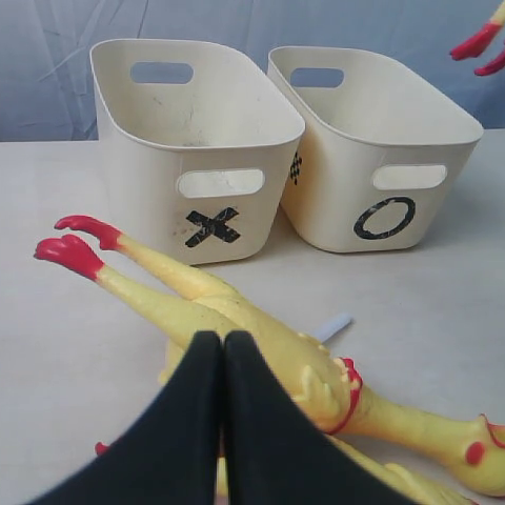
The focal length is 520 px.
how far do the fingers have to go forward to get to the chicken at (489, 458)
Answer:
16.7 cm.
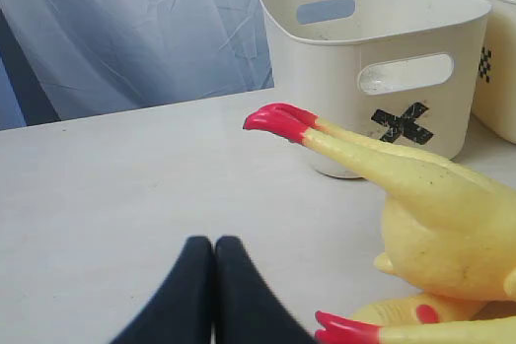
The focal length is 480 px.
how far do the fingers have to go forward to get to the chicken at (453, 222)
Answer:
13.1 cm.
